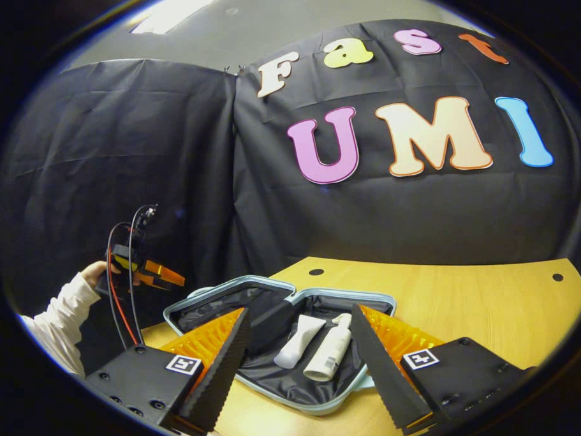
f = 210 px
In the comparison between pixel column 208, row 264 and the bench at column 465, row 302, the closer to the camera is the bench at column 465, row 302.
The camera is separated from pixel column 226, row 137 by 103.0 centimeters.
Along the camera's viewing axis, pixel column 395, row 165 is 61.9 centimeters out.
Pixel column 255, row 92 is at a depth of 99.5 centimeters.
